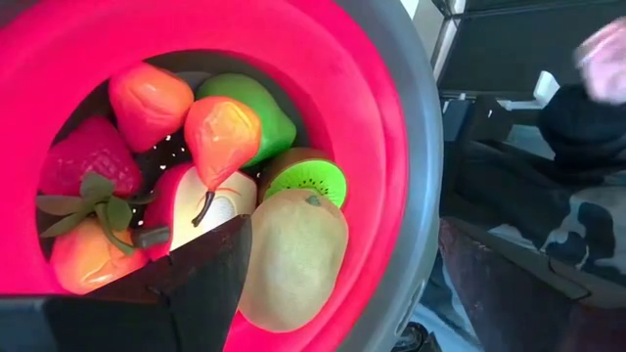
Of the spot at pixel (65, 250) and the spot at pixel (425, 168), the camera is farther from the spot at pixel (425, 168).
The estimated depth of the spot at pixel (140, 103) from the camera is 12 centimeters.
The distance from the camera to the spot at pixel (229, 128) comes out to 12 centimeters.
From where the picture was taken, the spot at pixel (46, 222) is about 11 centimeters away.
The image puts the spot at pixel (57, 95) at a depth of 10 centimeters.
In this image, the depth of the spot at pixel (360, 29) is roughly 13 centimeters.
